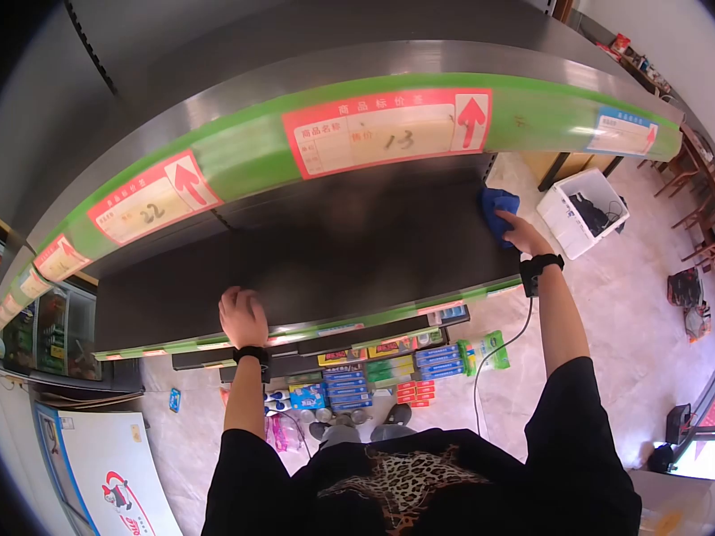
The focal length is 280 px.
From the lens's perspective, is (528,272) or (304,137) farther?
(528,272)

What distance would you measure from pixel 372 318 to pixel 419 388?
2.957ft

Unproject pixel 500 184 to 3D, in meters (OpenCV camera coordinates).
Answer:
(0.926, -0.560, 1.573)

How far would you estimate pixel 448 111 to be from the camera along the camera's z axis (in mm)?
99

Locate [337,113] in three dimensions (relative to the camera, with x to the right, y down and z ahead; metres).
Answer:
(-0.009, -0.062, 0.098)

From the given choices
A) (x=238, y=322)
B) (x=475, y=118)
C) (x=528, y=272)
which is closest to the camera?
(x=475, y=118)

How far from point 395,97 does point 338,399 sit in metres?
1.339

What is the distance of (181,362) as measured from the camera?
88.3 cm

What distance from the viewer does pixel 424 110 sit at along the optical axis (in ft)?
0.326

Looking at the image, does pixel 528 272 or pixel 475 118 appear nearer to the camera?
pixel 475 118

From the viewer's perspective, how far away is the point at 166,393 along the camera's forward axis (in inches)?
54.22

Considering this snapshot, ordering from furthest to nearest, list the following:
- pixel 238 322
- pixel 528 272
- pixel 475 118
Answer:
pixel 238 322
pixel 528 272
pixel 475 118

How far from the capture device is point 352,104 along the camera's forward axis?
0.313 feet

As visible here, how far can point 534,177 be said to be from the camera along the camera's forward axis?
61.83 inches

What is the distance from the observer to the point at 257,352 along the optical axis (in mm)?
444

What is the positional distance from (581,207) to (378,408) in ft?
6.238

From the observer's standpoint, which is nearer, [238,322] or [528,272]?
[528,272]

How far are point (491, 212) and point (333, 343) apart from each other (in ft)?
2.059

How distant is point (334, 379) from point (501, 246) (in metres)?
1.047

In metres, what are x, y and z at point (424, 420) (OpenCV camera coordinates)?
(0.312, 0.740, 1.158)

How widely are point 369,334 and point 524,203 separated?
1.502 m

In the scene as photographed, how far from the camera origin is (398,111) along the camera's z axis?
9.9 centimetres

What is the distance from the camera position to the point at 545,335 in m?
0.326
